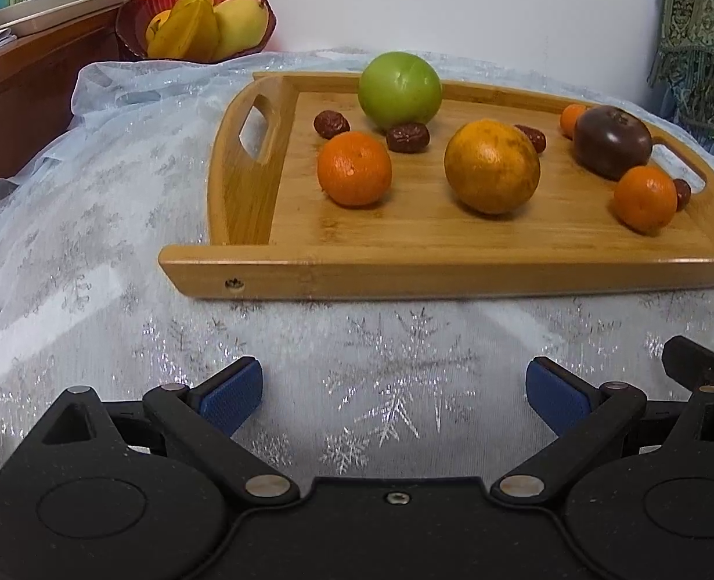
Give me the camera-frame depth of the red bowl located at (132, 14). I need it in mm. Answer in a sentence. From where the picture was taken, the red bowl located at (132, 14) is about 439 mm away.
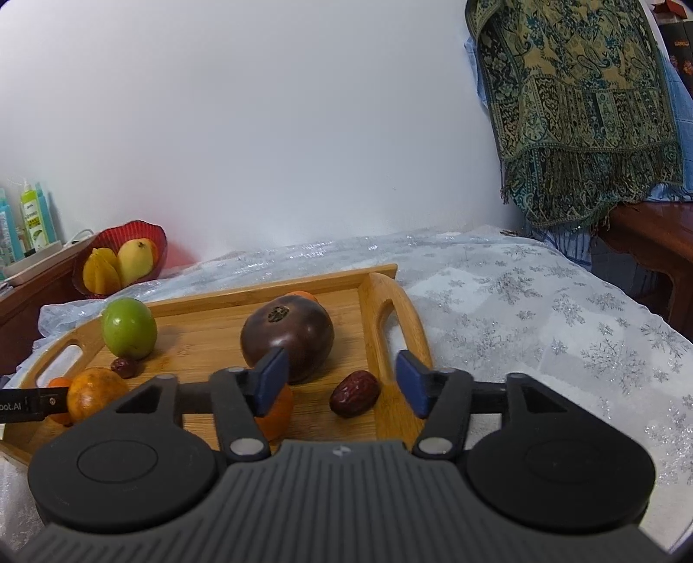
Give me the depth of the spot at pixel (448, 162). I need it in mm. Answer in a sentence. From where the picture was taken, the spot at pixel (448, 162) is about 617 mm away.
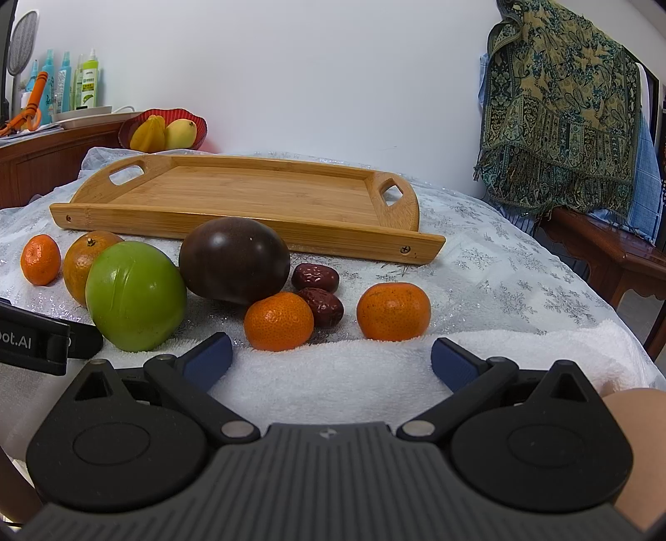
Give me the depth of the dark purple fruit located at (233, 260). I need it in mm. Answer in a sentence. From where the picture was taken, the dark purple fruit located at (233, 260) is about 150 mm away.
